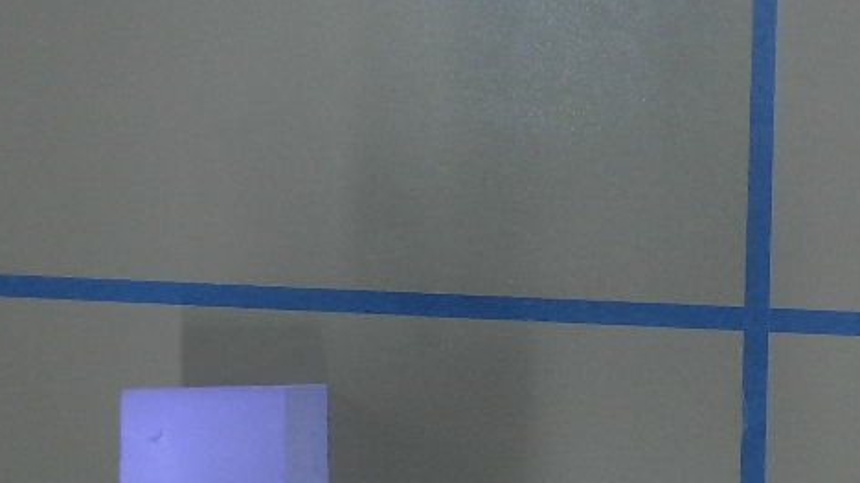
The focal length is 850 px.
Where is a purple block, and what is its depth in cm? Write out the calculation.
Pixel: (223, 465)
Edge pixels: (120, 471), (326, 471)
Size in the image = 326 - 120 = 206 px
Real size ≈ 7.8 cm
Depth = focal length × real size / size in the image = 850 × 7.8 / 206 = 32.2 cm
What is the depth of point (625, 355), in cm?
35.6
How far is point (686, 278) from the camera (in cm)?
35.8
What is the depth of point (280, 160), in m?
0.375
